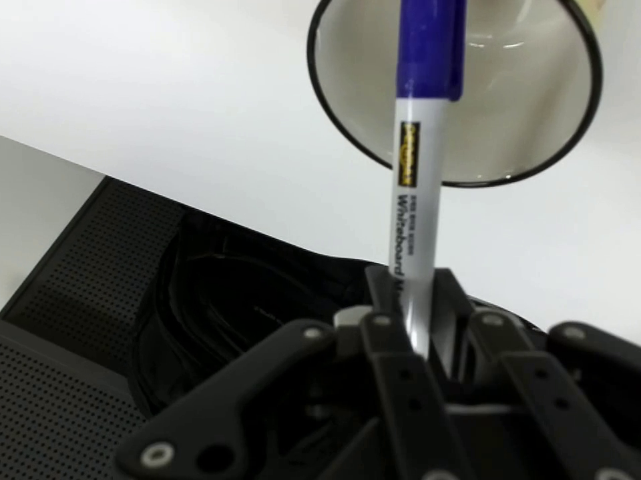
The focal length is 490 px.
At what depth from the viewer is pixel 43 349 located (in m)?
0.705

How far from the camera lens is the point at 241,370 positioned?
10.6cm

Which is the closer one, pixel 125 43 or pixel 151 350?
pixel 125 43

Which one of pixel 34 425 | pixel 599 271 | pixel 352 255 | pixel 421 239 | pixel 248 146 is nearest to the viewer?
pixel 421 239

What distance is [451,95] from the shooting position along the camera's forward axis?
0.465ft

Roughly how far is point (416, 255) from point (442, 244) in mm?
254

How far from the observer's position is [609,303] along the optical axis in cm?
36.8

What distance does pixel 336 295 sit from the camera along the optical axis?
2.177 ft

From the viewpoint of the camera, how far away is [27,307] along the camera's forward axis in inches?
30.02

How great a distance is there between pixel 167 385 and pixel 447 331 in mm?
485

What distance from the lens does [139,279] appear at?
0.788m

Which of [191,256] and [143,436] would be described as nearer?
[143,436]

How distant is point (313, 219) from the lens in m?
0.447

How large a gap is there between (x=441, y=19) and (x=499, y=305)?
353mm

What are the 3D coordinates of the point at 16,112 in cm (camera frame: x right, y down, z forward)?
(-31.2, -13.2, 50.7)

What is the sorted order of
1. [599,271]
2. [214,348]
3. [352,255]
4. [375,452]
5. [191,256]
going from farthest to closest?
1. [191,256]
2. [214,348]
3. [352,255]
4. [599,271]
5. [375,452]

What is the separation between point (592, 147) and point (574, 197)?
0.044 meters

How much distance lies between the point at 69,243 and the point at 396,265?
0.790 meters

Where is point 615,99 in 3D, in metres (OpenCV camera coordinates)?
(0.142, -0.068, 0.235)

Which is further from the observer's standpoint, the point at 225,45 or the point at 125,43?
the point at 125,43

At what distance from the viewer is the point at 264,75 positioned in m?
0.319

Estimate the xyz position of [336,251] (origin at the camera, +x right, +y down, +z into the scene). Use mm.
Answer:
(16, 12, 480)

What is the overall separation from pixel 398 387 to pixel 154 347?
536 millimetres
